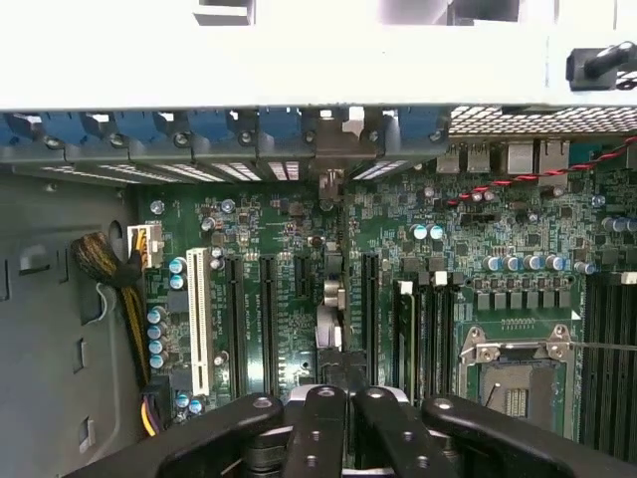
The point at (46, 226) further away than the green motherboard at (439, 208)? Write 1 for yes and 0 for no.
0
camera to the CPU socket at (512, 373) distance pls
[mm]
243 mm
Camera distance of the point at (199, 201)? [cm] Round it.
23 cm
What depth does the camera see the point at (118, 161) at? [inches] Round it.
5 in
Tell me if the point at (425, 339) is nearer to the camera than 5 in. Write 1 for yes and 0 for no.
0
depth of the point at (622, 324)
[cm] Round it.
24 cm
